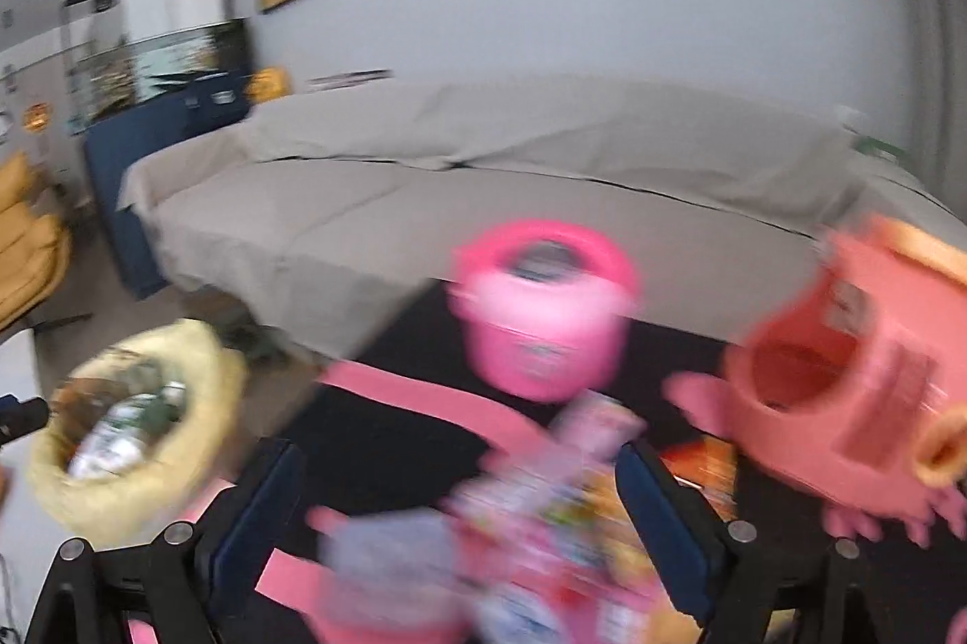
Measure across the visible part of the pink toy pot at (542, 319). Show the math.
Real size ≈ 12.2 cm
Edge pixels: (518, 396), (559, 221)
Size in the image = √((559 - 518)² + (396 - 221)²) = 180 px
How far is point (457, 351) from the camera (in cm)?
35.2
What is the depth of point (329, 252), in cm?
77.7
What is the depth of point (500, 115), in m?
1.040
